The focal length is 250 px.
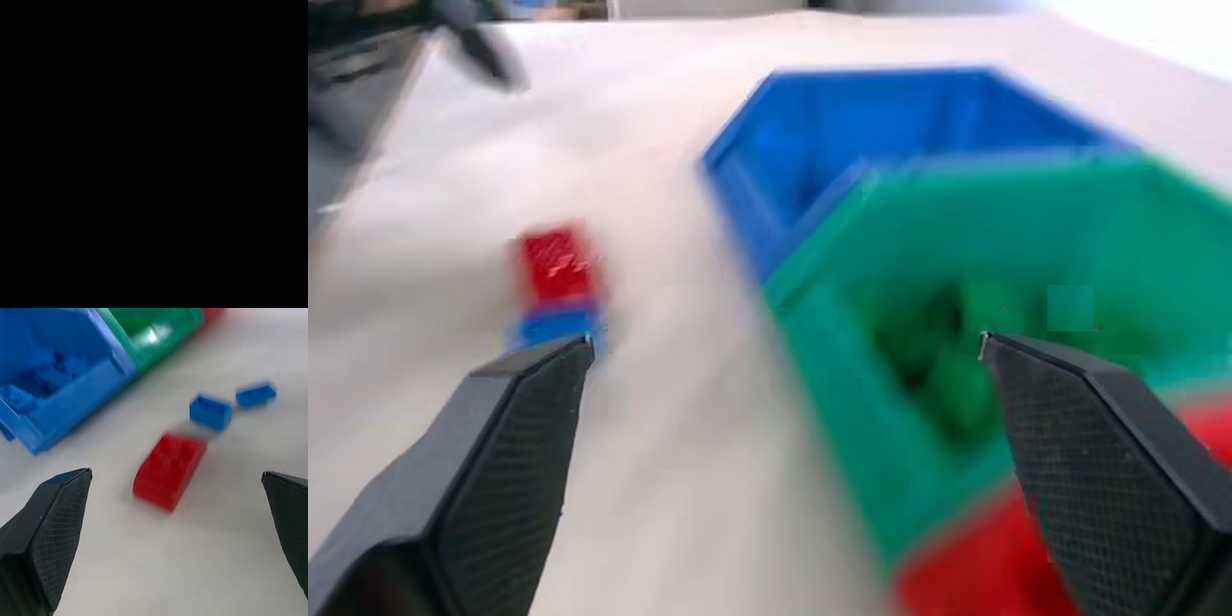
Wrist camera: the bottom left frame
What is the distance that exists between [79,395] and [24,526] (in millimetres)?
170

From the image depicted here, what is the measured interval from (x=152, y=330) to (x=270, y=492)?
22.8 centimetres

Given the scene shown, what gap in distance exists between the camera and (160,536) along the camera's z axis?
15.8cm

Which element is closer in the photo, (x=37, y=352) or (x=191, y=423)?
(x=191, y=423)

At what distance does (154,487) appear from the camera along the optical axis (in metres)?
0.173

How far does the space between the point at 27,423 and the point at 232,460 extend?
15.9 centimetres

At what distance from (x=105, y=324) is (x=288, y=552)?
234 mm

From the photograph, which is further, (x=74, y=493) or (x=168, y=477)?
(x=168, y=477)

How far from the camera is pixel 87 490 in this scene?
9.9 centimetres

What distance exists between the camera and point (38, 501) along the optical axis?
69 mm

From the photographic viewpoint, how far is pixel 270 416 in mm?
214

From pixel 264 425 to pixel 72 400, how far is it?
0.161 metres

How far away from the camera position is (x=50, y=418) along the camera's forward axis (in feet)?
0.661

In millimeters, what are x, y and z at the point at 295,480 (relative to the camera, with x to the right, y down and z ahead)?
(47, 6, 82)

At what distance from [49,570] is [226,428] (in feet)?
0.597

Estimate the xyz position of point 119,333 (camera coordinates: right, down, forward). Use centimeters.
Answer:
(-3.3, -12.1, 23.7)

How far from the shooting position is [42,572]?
0.203 ft

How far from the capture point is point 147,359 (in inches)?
9.98

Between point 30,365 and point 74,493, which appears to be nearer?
point 74,493

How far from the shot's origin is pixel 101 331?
9.07 inches

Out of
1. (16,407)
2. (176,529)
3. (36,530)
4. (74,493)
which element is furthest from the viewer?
(16,407)

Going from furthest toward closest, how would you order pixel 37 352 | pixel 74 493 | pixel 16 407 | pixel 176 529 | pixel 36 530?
pixel 37 352 > pixel 16 407 > pixel 176 529 > pixel 74 493 > pixel 36 530

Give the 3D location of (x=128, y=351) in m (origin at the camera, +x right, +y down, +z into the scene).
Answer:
(-0.024, -0.104, 0.240)
